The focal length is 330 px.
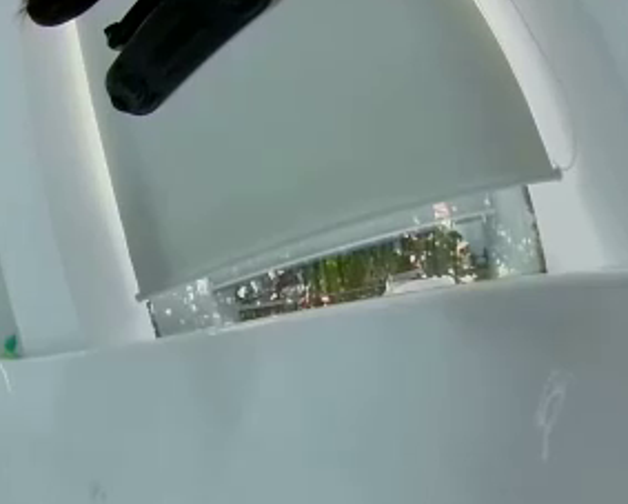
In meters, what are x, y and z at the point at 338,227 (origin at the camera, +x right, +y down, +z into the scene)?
(0.037, -0.038, 0.543)

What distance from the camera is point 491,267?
716 mm

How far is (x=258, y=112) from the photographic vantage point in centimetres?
58.9

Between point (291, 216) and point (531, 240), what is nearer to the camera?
point (291, 216)

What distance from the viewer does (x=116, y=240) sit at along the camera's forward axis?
613 mm

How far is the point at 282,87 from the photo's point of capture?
1.922 feet

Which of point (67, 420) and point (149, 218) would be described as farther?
point (149, 218)

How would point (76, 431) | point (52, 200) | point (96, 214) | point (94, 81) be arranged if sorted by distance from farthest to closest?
point (94, 81)
point (96, 214)
point (52, 200)
point (76, 431)

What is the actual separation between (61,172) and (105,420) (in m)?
0.472

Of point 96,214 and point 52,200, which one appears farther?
point 96,214

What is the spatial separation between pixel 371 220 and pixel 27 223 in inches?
23.12

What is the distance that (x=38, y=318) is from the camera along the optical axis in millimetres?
478

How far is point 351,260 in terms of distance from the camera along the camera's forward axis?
770mm

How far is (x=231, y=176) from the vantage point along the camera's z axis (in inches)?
23.24

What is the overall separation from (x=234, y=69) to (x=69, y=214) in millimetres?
387

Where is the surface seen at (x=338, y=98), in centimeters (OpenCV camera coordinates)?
(4.4, -24.4, 56.7)

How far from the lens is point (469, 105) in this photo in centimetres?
53.2

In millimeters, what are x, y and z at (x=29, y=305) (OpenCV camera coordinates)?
(-513, 60, 483)

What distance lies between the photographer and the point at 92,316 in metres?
0.500

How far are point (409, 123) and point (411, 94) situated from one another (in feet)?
0.160

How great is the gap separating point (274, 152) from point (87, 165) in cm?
37.4

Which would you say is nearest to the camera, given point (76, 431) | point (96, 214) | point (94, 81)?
point (76, 431)

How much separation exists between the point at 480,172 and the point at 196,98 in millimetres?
483
